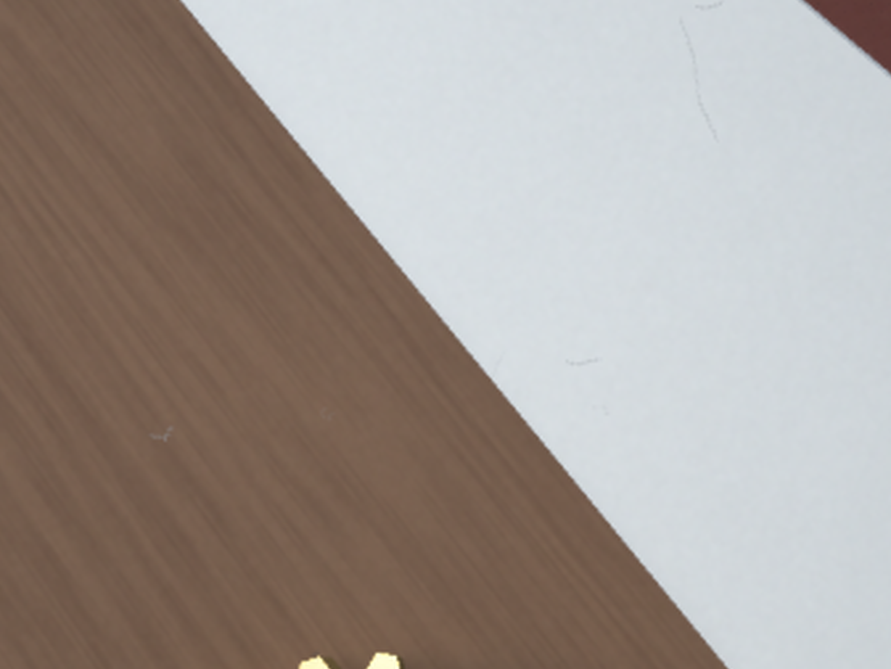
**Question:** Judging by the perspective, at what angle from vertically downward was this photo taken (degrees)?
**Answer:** 16

